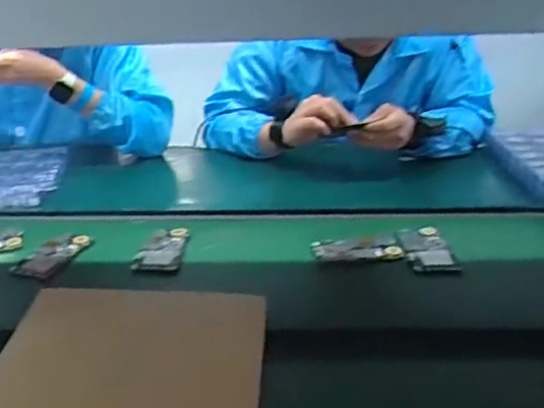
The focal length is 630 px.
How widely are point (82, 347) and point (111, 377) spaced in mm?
52

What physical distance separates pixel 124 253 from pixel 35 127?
552 millimetres

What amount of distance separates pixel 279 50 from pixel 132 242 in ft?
1.857

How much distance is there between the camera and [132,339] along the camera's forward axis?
27.21 inches

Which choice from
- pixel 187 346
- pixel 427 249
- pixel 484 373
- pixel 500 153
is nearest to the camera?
pixel 187 346

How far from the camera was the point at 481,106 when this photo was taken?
1295 millimetres

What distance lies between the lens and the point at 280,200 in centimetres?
147.7

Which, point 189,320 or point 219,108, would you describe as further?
point 219,108

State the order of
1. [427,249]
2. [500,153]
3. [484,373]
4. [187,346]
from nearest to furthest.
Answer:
1. [187,346]
2. [427,249]
3. [484,373]
4. [500,153]

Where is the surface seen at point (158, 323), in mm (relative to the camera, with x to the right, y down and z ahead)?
(-128, 136, 712)

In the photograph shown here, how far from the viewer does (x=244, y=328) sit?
0.716 m

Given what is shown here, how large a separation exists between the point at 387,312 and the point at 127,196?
2.233ft

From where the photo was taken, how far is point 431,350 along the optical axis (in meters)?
1.091

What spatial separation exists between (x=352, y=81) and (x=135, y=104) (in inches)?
17.31

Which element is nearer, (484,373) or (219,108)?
(484,373)

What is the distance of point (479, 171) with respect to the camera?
1.387 metres

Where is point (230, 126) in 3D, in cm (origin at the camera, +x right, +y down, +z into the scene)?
(-8.6, -16.2, 131.9)

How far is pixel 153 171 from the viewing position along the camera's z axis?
1399mm

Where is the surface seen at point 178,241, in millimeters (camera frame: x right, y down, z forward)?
(-142, 57, 954)

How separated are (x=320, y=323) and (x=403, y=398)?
0.684ft

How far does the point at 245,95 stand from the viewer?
4.476 ft

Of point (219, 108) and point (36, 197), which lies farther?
point (219, 108)

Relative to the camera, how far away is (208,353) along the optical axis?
26.66 inches
